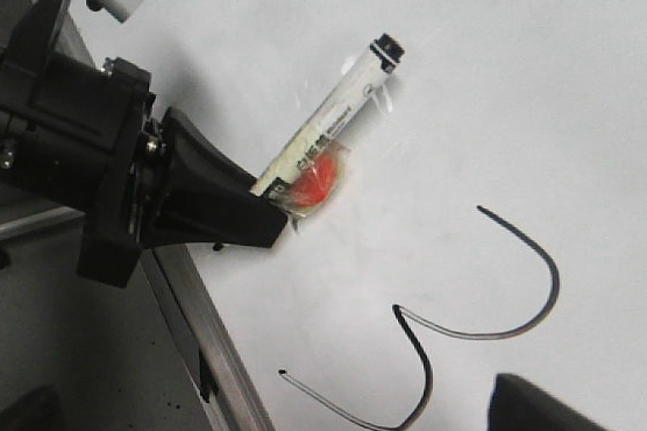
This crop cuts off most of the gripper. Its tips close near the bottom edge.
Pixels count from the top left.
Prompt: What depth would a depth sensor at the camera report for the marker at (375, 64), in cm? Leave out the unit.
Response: 27.4

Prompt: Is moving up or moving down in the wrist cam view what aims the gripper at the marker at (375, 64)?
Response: up

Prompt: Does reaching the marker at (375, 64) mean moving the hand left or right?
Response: right

